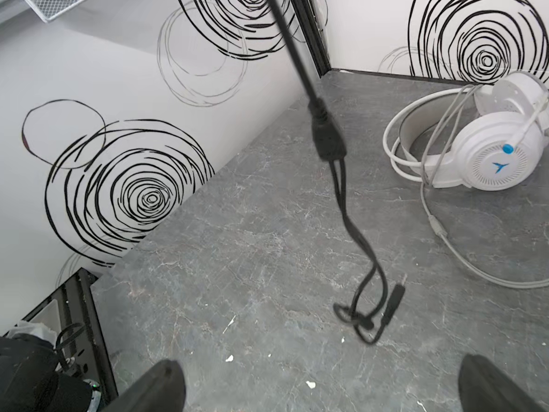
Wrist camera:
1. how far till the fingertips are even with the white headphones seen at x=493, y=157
0.273 metres.
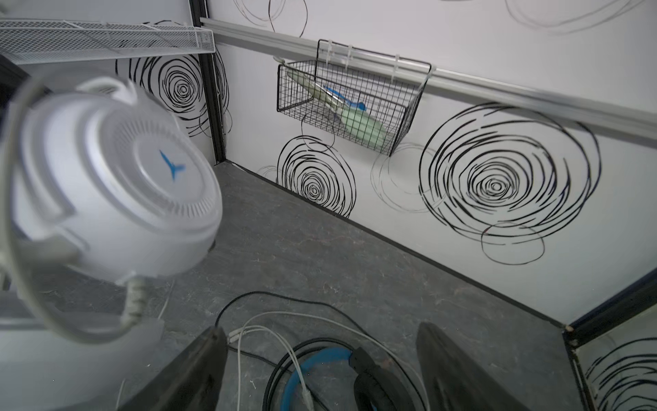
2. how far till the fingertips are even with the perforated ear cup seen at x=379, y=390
0.116 metres.
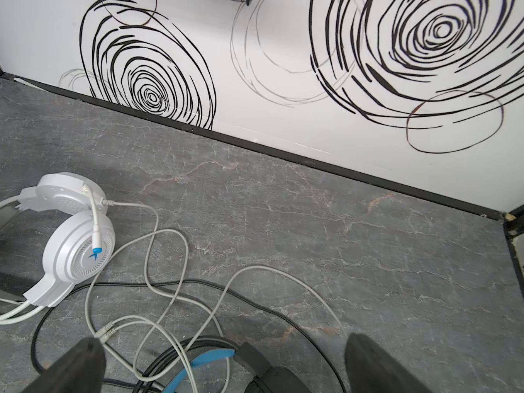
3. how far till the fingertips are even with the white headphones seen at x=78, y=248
0.189 metres.
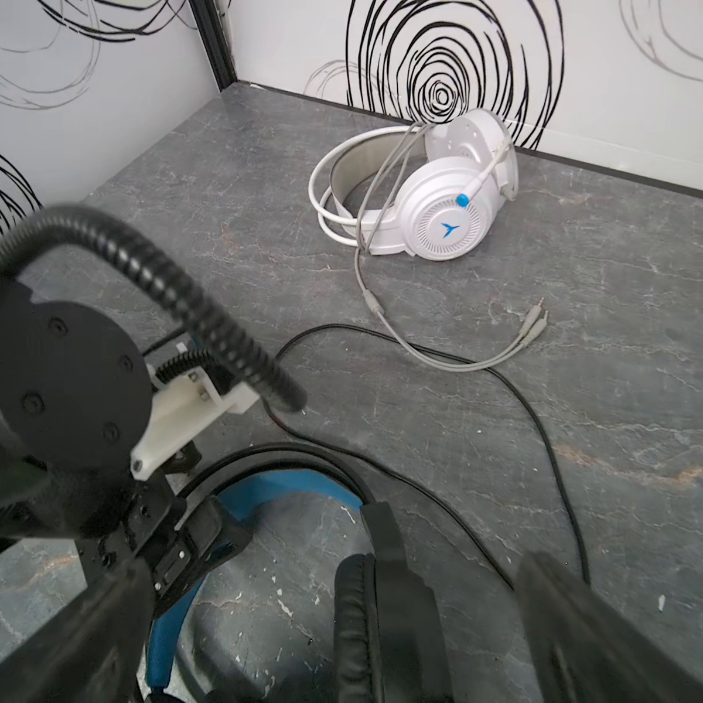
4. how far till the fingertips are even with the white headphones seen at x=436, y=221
0.314 metres.
